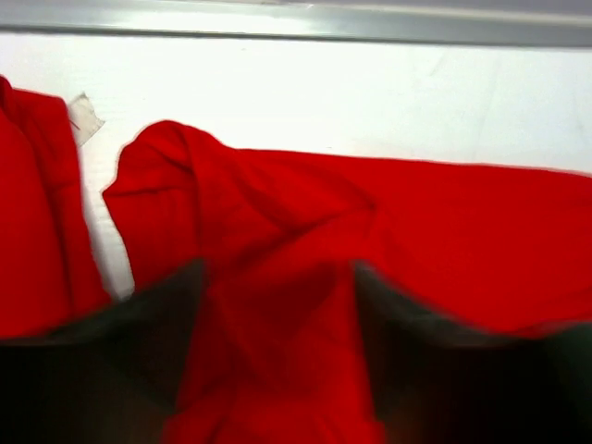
the metal rail near [296, 24] → the small white label near [84, 117] length - 14.6 centimetres.
the point at [351, 172] → the point at [325, 293] length - 8.3 centimetres.
the point at [93, 211] → the point at [548, 88] length - 35.4 centimetres.
the point at [345, 315] → the point at [62, 168] length - 18.5 centimetres.
the point at [325, 293] camera distance - 23.3 centimetres.
